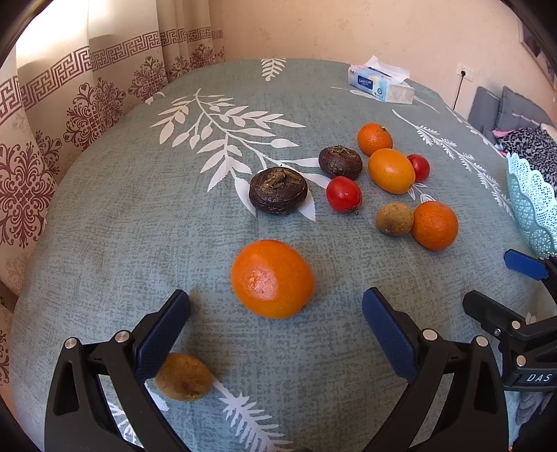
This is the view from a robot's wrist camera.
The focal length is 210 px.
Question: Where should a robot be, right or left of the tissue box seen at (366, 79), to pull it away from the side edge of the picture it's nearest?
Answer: left

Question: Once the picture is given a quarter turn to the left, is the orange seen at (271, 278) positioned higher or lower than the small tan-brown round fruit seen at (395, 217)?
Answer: lower

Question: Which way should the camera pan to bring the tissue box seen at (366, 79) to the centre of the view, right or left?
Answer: right

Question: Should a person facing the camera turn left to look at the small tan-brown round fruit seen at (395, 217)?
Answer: yes

